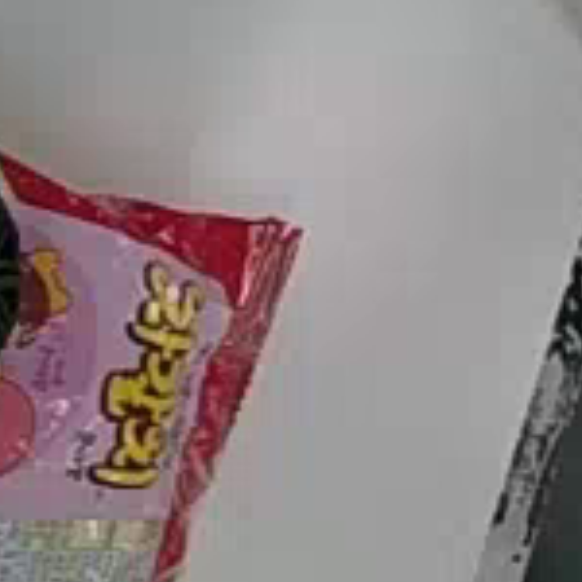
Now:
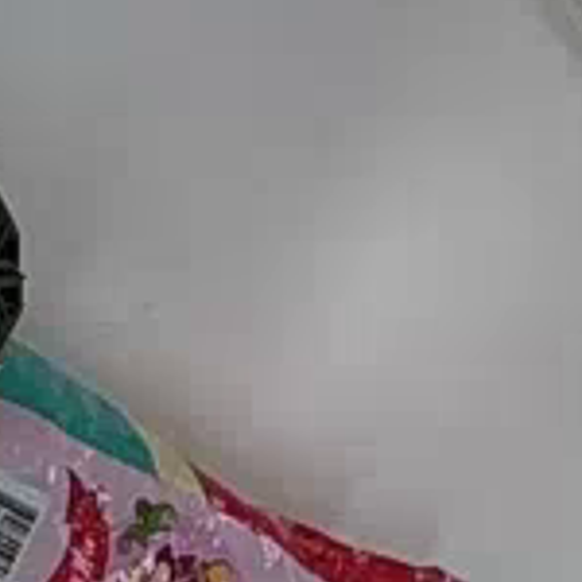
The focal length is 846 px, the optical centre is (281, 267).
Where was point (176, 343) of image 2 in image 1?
[10, 68]
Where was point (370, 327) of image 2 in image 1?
[207, 61]
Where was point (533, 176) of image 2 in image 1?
out of view
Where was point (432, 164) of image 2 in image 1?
out of view
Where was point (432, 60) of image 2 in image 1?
out of view
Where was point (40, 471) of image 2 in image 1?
out of view
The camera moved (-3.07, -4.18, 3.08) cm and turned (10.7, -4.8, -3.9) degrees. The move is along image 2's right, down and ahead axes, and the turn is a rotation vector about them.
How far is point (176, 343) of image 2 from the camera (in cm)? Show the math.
Match in image 1: (10, 68)
Lens distortion: small
With the camera's turn undone = (10, 68) rotated by (-10.7, 4.8, 3.9) degrees = (101, 217)
Parallax in y = 217 - 343 = -126 px
Pixels from centre = 217 - 267 = -50 px
Depth = (focal length * move down - pixels from centre * move ahead) / parallax = (846 * (-4.18) - (-50) * 3.08) / (-126) = (-3536.28 - (-154)) / (-126) = -3382.28 / (-126) = 26.8 cm
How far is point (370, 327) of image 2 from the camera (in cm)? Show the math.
Match in image 1: (207, 61)
Lens distortion: small
With the camera's turn undone = (207, 61) rotated by (-10.7, 4.8, 3.9) degrees = (288, 221)
Parallax in y = 221 - 327 = -106 px
Pixels from centre = 221 - 267 = -46 px
Depth = (focal length * move down - pixels from centre * move ahead) / parallax = (846 * (-4.18) - (-46) * 3.08) / (-106) = (-3536.28 - (-141.68)) / (-106) = -3394.6 / (-106) = 32.0 cm
